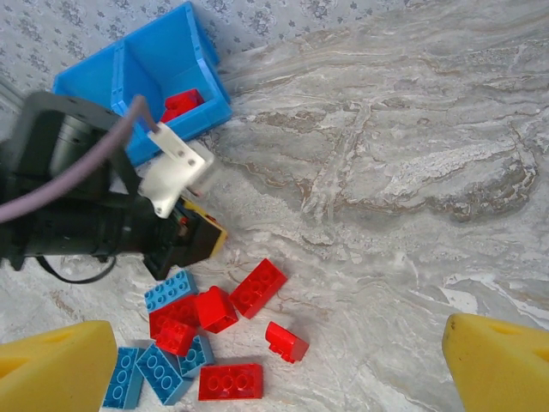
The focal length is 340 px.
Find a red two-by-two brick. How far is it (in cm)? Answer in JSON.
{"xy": [292, 348], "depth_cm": 31.4}
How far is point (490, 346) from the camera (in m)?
0.074
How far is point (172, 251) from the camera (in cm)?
31.4
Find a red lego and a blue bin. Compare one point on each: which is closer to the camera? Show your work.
Red lego: pixel (266, 279), depth ≈ 38.6 cm
Blue bin: pixel (166, 59), depth ≈ 66.8 cm
Compare the depths: 38.6 < 66.8
Closer to the camera: red lego
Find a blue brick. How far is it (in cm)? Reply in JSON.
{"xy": [159, 366], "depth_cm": 37.2}
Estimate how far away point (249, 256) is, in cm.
42.9
